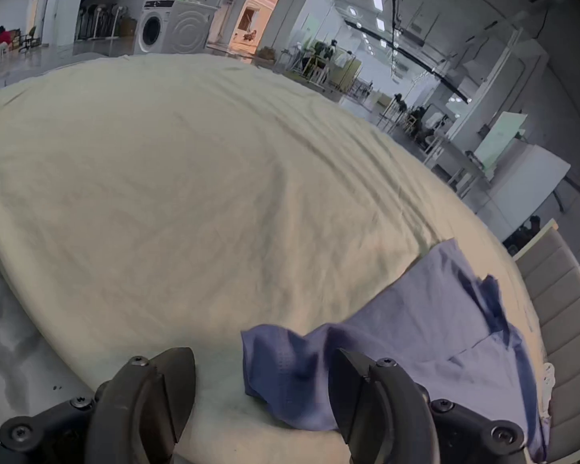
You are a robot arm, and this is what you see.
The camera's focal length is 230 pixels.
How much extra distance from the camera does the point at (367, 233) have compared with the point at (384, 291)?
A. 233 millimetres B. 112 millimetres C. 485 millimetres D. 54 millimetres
D

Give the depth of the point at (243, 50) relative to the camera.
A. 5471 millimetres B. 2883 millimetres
A

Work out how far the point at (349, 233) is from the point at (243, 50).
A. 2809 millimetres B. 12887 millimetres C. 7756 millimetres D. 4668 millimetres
C

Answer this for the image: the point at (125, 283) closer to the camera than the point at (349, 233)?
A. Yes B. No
A

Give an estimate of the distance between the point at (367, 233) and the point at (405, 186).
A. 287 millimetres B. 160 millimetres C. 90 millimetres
A

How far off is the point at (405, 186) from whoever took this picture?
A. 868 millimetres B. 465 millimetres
B

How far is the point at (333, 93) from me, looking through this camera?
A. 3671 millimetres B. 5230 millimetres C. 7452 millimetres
B

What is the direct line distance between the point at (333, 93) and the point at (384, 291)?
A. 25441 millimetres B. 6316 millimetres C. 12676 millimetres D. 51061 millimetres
B

